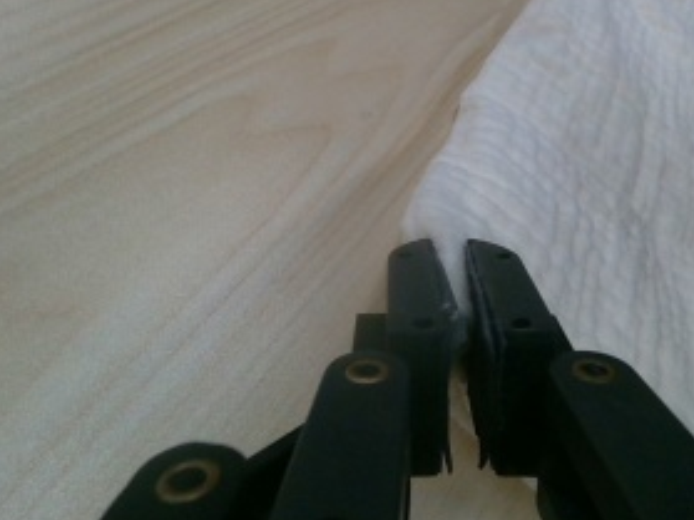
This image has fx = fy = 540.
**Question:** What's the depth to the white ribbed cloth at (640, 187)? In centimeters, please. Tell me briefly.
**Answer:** About 18.4 cm.

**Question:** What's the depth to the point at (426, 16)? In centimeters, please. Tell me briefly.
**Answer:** About 20.0 cm.

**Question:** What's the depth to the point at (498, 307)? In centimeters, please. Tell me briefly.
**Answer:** About 8.1 cm.

